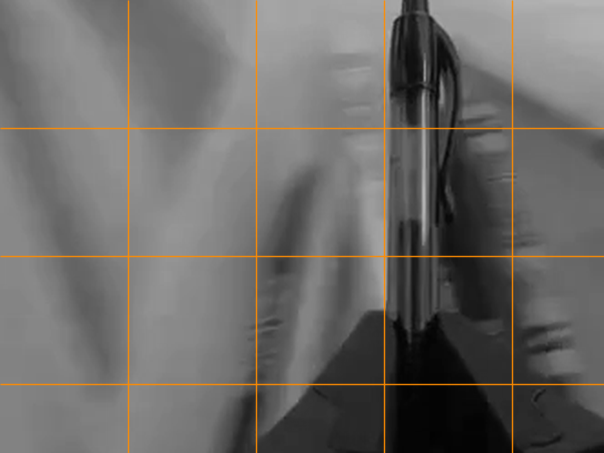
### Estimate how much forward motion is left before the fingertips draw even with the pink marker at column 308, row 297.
45 millimetres

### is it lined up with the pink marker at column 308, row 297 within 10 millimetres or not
No

